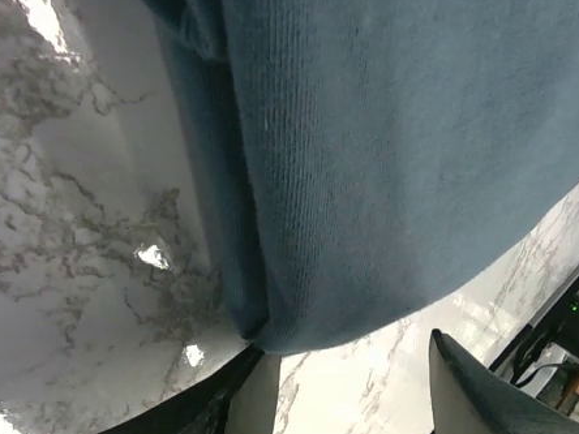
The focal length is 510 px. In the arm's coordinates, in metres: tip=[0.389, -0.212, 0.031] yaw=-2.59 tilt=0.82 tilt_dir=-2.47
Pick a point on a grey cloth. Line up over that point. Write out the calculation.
Grey cloth: pixel (390, 119)
Where the gripper would land: (348, 341)
Gap right in the picture ≈ 0.007 m
Gap up in the picture ≈ 0.069 m
Picture right, in the arm's axes = (cos(yaw), sin(yaw)) = (cos(-2.59), sin(-2.59)) = (-0.852, -0.524)
Picture up, in the arm's axes = (-sin(yaw), cos(yaw)) = (0.524, -0.852)
Move = gap right · picture right + gap up · picture up = 0.007 · (-0.852, -0.524) + 0.069 · (0.524, -0.852) = (0.030, -0.062) m
New position = tip + move = (0.389, -0.212) + (0.030, -0.062) = (0.419, -0.274) m
Distance to move = √(0.030² + (-0.062)²) = 0.069 m
Lined up before the move (within 0.02 m)? 0.069 ≥ 0.02, so no
